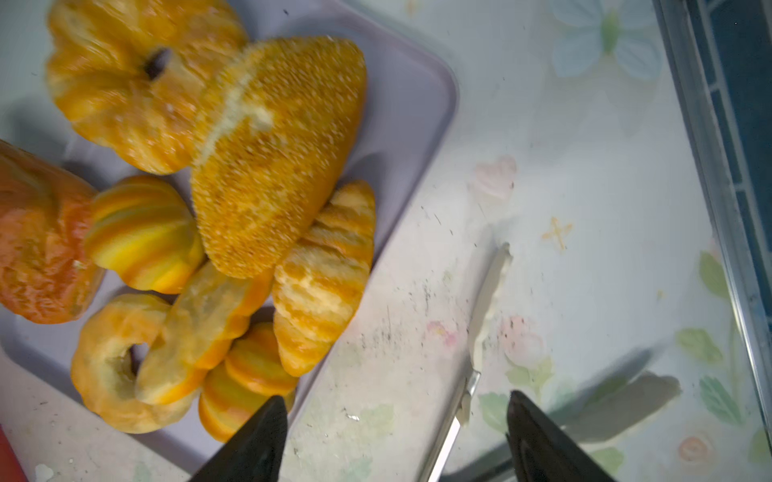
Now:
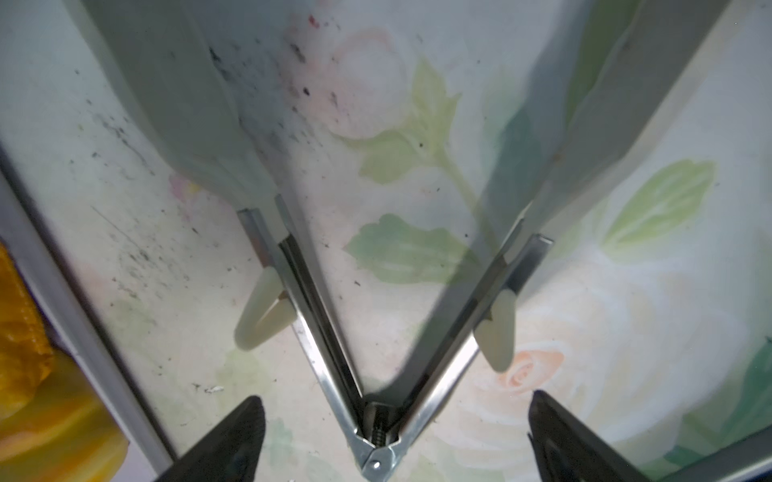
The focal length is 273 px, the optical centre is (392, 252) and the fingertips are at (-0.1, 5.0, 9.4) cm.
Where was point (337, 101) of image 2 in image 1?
[514, 345]
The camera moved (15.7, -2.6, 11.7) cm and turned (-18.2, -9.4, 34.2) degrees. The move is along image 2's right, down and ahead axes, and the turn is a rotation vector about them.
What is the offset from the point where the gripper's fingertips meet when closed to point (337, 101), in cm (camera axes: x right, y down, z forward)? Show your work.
In image 1: (514, 345)
Lens distortion: small
Without the rotation = (514, 345) rotated by (18.2, 9.4, -34.2) degrees = (577, 160)
Shift in x = 577 - 337 = 240 px
Pixels from centre = 577 - 392 = 185 px
Depth = (focal length * move right - pixels from centre * move ahead) / shift = (273 * 15.7 - 185 * 11.7) / 240 = (4286.1 - 2164.5) / 240 = 2121.6 / 240 = 8.8 cm
Right of the camera: about -1.8 cm
Down from the camera: about -4.6 cm
Offset = (right, down, depth) - fingertips = (-1.8, -4.6, 8.8) - (-0.1, 5.0, 9.4) = (-1.7, -9.6, -0.6) cm
If I closed now, would that point be between the fingertips? no
